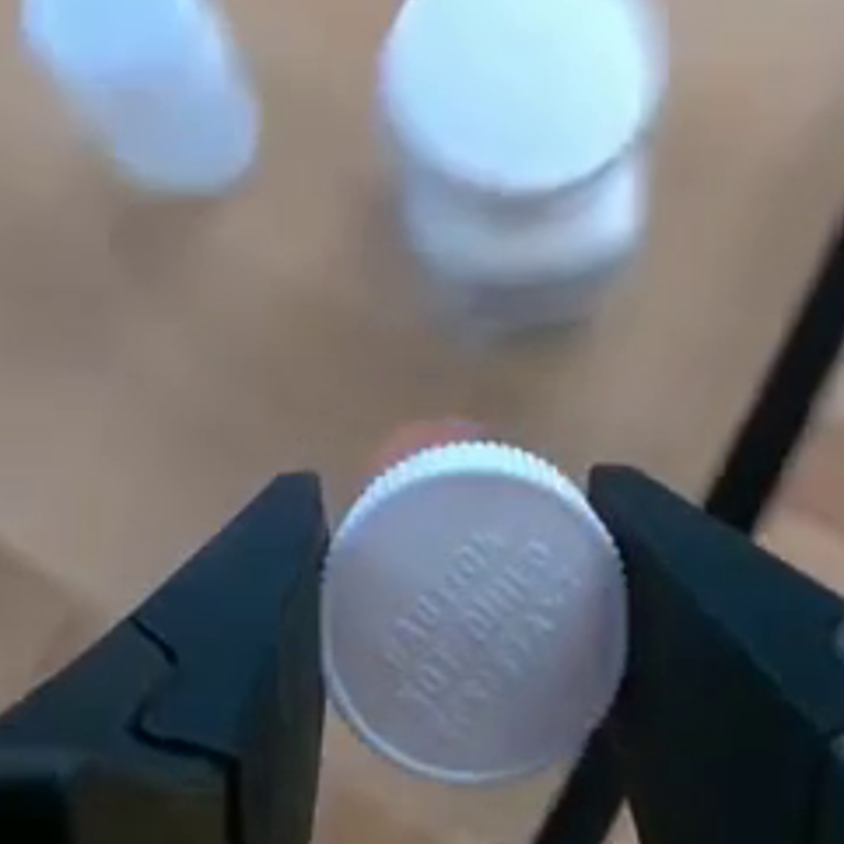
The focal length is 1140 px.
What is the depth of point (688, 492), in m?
0.23
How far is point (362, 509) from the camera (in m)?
0.09
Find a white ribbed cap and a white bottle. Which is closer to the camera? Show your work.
White ribbed cap: pixel (478, 590), depth ~ 9.1 cm
White bottle: pixel (523, 57), depth ~ 16.3 cm
Depths: 9.1 < 16.3
Answer: white ribbed cap
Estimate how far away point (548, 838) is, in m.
0.19
